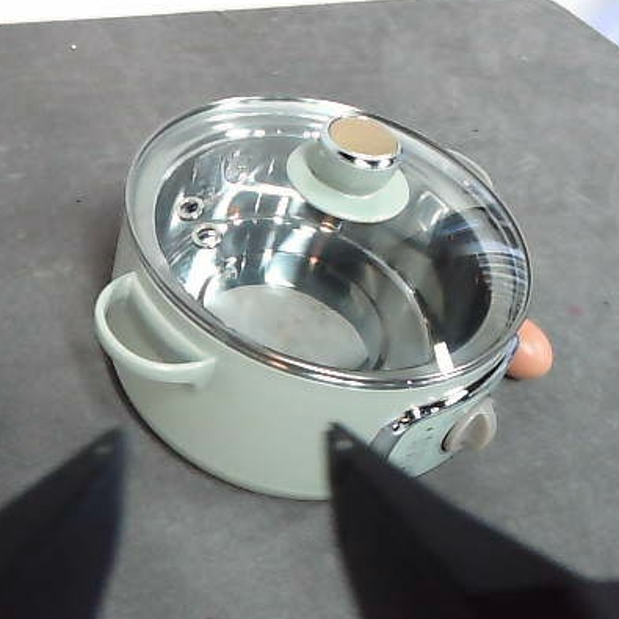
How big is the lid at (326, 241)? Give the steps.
Real span: about 23.4 cm
Edges: (130, 176), (526, 308)
Span in the image = sqrt((526 - 130)^2 + (308 - 176)^2) = 417 px
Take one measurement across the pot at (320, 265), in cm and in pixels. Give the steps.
Real span: about 21.9 cm
Edges: (116, 251), (510, 351)
Span in the image = sqrt((510 - 116)^2 + (351 - 251)^2) = 406 px
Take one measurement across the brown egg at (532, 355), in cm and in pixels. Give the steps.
Real span: about 3.7 cm
Edges: (526, 378), (540, 330)
Span in the image = sqrt((540 - 526)^2 + (378 - 330)^2) = 50 px
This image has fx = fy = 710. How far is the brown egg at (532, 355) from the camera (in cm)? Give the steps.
Distance from the camera = focal length * real span / span in the image = 710 * 3.7 / 50 = 52.5 cm
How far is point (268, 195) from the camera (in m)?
0.486
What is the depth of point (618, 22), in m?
1.225
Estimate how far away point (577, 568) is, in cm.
44.2
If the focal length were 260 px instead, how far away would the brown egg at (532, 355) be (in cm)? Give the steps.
Distance from the camera = focal length * real span / span in the image = 260 * 3.7 / 50 = 19.2 cm
